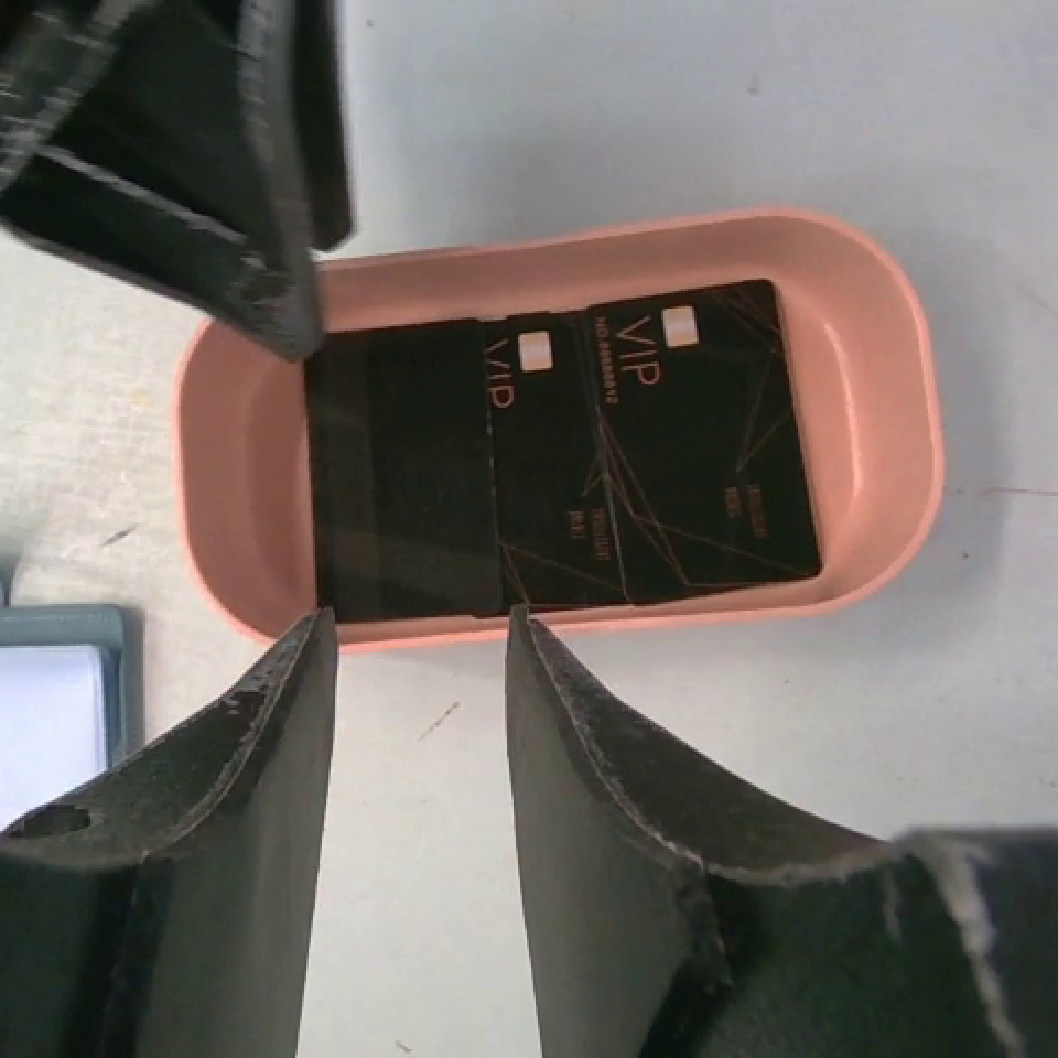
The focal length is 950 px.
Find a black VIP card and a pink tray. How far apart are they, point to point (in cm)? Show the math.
Black VIP card: at (688, 369), depth ≈ 26.9 cm
Pink tray: at (849, 303), depth ≈ 25.4 cm
Gap in the image plane ≈ 4.2 cm
Depth gap = 26.9 - 25.4 = 1.5 cm
Total distance = √(gap in the image plane² + depth gap²) = √(4.2² + 1.5²) = 4.5 cm
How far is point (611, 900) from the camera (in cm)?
6.6
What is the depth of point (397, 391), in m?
0.278
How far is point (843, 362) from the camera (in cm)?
26.4
